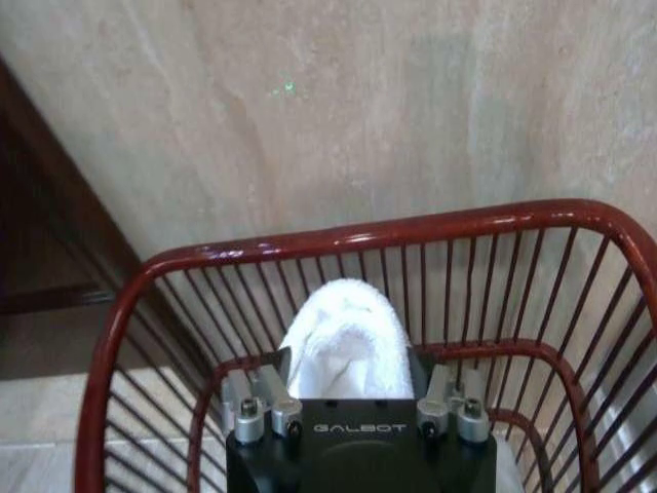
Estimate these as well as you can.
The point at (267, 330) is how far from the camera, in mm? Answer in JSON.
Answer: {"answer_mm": 332}
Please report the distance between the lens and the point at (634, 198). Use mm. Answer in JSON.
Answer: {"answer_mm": 245}
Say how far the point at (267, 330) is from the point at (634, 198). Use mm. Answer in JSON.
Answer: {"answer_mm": 313}
